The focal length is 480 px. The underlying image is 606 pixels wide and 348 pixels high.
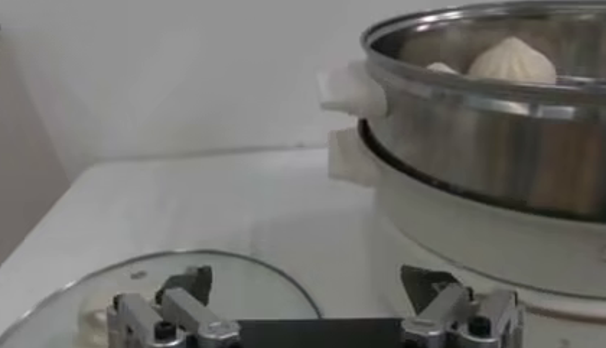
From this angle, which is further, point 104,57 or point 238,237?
point 104,57

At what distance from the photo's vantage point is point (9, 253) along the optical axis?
0.793 meters

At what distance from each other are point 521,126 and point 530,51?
21.0cm

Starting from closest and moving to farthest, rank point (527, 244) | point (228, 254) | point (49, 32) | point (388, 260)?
point (527, 244), point (388, 260), point (228, 254), point (49, 32)

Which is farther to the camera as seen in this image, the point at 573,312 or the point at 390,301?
the point at 390,301

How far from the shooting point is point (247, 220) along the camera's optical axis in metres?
0.556

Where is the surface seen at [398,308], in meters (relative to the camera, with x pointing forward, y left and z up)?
(0.388, -0.077, -0.108)

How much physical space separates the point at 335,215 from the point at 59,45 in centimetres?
45.4

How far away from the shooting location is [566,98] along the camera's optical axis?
23.5cm

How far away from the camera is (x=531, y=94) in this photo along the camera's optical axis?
24.1 cm

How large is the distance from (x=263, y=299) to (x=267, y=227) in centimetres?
12.6

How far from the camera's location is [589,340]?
293mm

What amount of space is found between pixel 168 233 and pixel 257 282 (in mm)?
148

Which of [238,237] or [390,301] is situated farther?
[238,237]

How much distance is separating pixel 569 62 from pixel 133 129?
1.866ft

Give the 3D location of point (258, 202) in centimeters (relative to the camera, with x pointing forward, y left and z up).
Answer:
(58.9, 5.5, -3.6)

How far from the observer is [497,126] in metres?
0.257

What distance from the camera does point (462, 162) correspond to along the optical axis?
28.1 cm

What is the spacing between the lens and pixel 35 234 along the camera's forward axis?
554mm

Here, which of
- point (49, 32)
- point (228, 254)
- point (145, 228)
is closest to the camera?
point (228, 254)

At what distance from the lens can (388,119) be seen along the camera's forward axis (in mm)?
327

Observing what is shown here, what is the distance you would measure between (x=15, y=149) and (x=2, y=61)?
0.137m

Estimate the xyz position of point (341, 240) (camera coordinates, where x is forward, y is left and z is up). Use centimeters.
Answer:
(51.0, -4.0, -7.0)
